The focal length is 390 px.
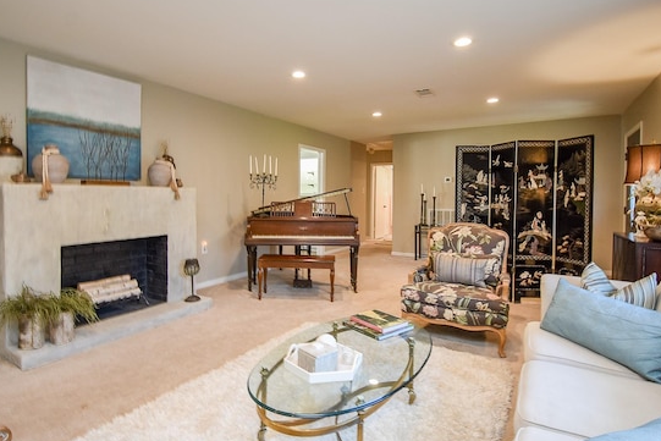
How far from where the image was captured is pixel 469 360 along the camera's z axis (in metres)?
2.74

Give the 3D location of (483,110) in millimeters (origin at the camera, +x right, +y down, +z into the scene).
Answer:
(2195, -1581, 5499)

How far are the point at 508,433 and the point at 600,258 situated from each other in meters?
5.36

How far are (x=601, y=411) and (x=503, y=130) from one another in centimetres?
604

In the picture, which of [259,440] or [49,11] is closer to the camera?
[259,440]

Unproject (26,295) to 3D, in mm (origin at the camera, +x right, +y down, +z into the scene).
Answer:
(-2259, 553, 2890)

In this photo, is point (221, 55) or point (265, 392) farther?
point (221, 55)

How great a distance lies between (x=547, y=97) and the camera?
187 inches

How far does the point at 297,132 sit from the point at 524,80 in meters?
3.66

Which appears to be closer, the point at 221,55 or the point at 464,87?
the point at 221,55

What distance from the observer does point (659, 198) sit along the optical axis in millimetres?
3485

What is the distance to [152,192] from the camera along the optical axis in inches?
150

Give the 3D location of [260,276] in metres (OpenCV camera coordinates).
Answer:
(-0.79, 0.64, 4.39)

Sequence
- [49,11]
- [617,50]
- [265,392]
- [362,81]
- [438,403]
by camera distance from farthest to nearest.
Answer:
[362,81]
[617,50]
[49,11]
[438,403]
[265,392]

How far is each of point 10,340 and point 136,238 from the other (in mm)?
1285

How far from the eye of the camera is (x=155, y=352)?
2938mm

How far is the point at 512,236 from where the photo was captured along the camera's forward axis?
19.4 ft

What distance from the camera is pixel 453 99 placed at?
4.86m

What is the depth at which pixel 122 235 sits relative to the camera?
140 inches

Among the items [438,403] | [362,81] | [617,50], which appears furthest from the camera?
[362,81]

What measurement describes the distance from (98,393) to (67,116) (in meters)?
2.51

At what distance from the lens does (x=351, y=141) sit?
836cm

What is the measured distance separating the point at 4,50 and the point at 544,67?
471cm
